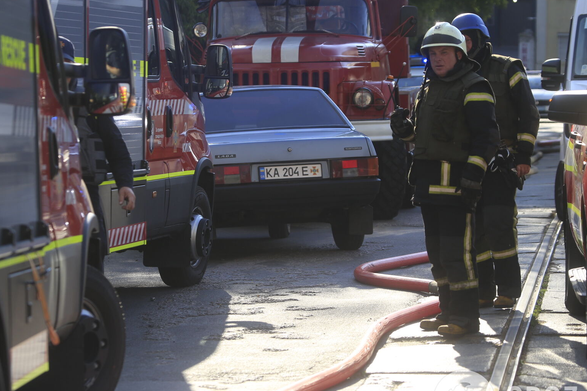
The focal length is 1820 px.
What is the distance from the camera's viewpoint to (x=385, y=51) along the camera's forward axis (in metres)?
23.4

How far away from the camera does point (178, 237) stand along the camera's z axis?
14086mm

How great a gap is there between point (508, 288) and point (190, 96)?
12.3 feet

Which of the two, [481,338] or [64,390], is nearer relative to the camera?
[64,390]

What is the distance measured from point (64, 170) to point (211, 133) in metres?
10.2

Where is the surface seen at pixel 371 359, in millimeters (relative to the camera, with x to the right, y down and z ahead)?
(420, 885, 9858)

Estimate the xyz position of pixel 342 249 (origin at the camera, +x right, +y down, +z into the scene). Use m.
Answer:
(0.48, 0.53, 17.85)

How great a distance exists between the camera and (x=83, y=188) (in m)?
8.06

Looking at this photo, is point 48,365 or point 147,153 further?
point 147,153

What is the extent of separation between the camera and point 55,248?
23.2 feet

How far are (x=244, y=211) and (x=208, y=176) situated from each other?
5.19 feet

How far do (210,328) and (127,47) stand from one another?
390cm

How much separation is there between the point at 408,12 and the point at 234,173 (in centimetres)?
773

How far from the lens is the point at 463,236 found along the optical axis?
10.7 meters

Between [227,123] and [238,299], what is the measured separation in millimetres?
5101

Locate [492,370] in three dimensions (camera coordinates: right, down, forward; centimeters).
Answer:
(101, 88, 923)

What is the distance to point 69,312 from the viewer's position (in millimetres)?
7298

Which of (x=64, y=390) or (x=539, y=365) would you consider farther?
(x=539, y=365)

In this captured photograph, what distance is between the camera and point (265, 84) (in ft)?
73.4

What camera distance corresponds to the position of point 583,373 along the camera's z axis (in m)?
9.15

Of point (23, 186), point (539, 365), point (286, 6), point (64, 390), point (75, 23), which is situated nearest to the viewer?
point (23, 186)

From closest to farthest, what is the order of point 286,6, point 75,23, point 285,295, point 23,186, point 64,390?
point 23,186 → point 64,390 → point 75,23 → point 285,295 → point 286,6

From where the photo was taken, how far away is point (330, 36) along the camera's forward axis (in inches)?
901
